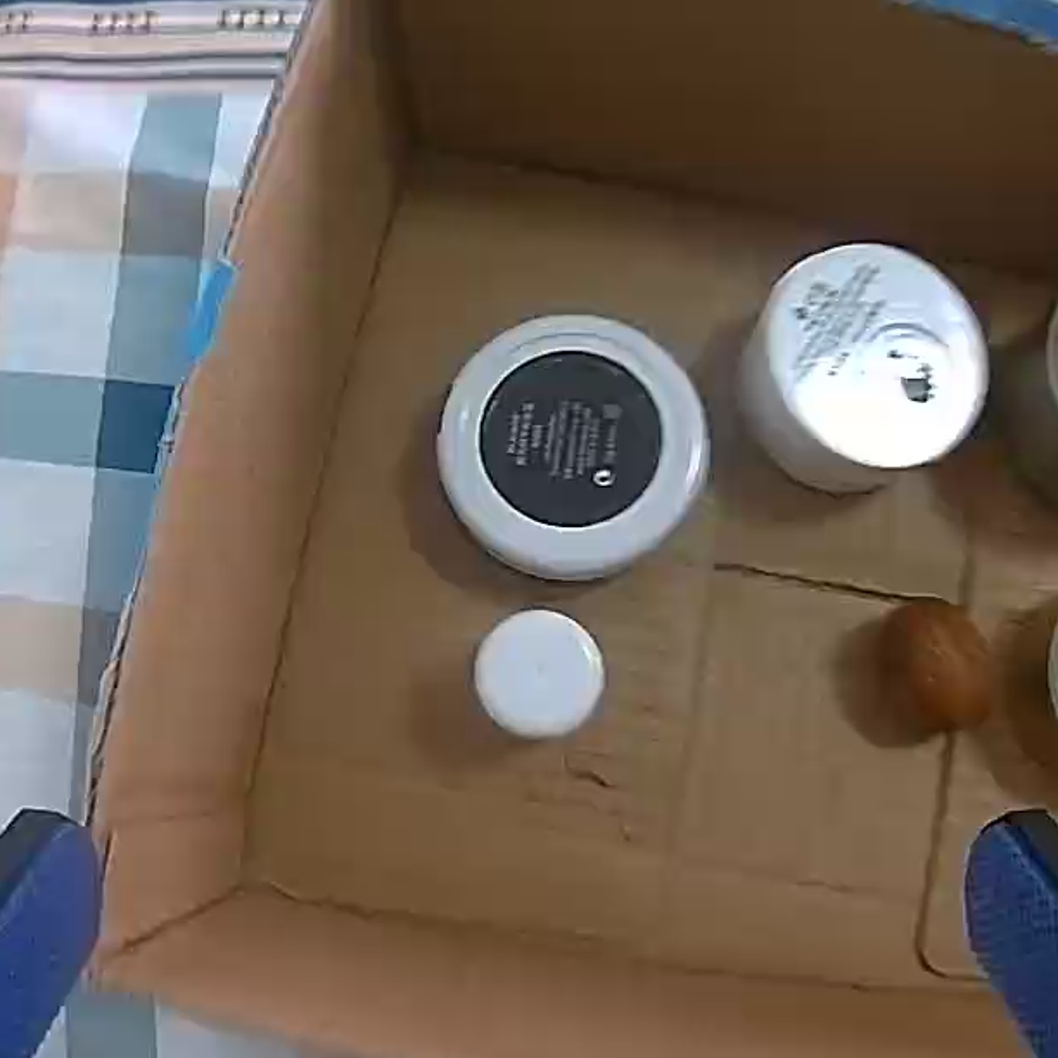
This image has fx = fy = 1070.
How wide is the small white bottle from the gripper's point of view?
I'd say 3.2 cm.

